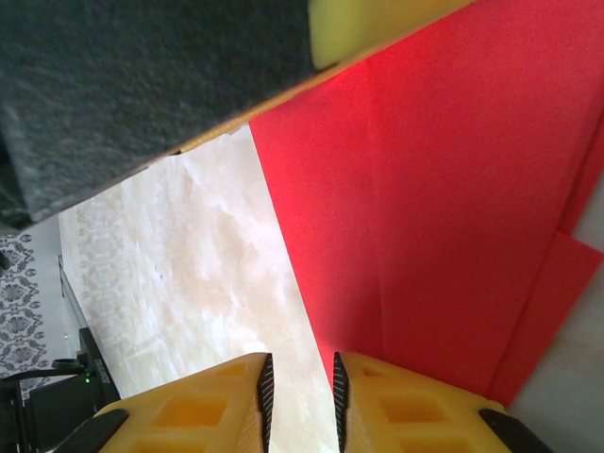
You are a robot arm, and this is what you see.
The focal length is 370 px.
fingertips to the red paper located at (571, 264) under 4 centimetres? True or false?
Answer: false
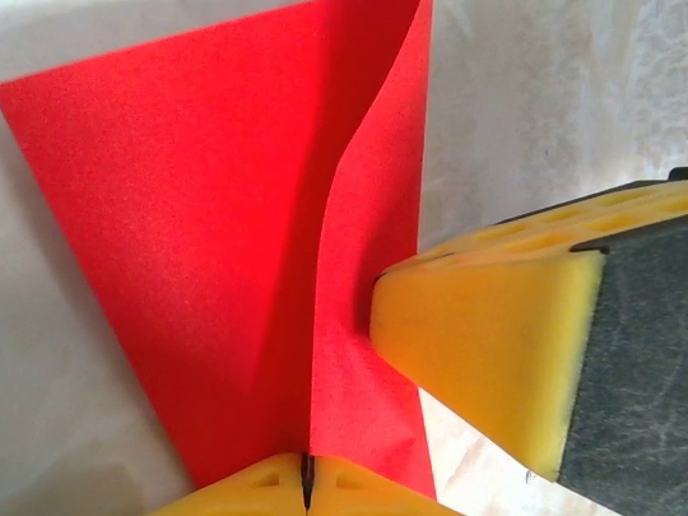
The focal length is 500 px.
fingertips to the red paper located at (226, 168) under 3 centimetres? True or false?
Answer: false
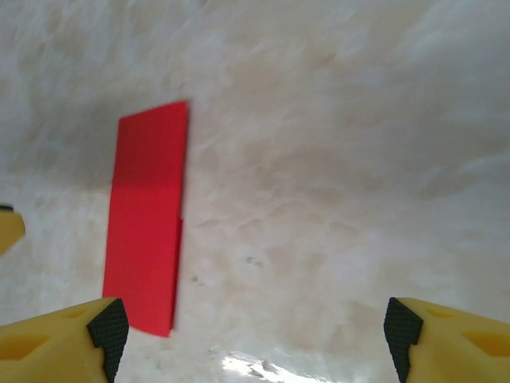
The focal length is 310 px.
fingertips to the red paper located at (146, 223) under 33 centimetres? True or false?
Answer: true
